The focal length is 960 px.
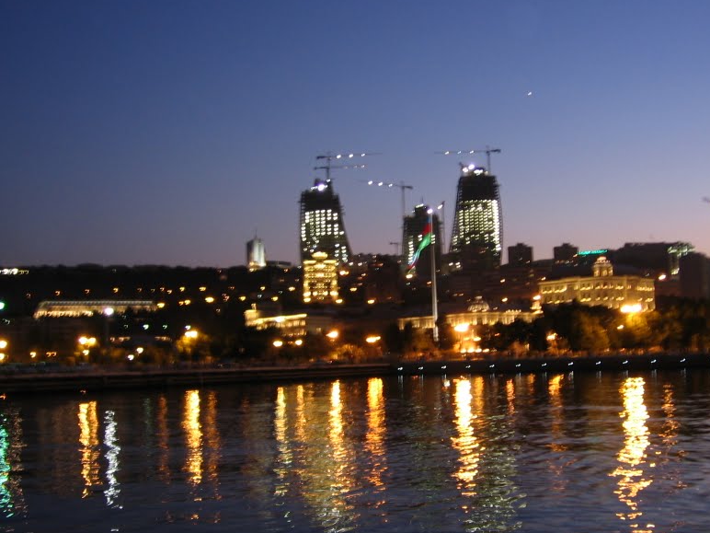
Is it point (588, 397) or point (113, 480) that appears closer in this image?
point (113, 480)

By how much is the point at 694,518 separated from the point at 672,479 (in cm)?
390

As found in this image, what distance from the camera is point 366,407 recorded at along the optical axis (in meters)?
42.4

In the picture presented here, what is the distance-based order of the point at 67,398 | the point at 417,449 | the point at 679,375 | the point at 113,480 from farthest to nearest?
1. the point at 679,375
2. the point at 67,398
3. the point at 417,449
4. the point at 113,480

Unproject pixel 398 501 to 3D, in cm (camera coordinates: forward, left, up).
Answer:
(1669, -76, -409)

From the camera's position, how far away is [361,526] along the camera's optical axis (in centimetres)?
1468

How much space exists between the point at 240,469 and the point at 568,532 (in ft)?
32.4

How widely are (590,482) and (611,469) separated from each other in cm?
196

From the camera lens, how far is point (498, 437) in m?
27.0

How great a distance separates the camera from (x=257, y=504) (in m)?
16.7

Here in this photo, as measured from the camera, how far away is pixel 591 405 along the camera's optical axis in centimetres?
3957

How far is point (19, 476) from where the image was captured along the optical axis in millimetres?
21603

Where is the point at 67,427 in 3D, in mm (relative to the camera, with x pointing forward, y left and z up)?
(35555, 10493, -5896)

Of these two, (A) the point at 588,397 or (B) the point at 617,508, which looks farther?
(A) the point at 588,397

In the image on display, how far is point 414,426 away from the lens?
31.7 meters

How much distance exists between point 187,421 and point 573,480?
2150 cm

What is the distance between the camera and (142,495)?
18.2 m

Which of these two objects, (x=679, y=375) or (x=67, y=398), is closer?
(x=67, y=398)

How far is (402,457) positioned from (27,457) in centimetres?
1017

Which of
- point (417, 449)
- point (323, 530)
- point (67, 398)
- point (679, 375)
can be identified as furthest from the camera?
point (679, 375)

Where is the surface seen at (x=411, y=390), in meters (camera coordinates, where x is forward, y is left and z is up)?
(56.81, -3.35, -7.37)

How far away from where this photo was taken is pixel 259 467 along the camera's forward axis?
21937 millimetres

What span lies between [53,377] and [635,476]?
50.5 metres
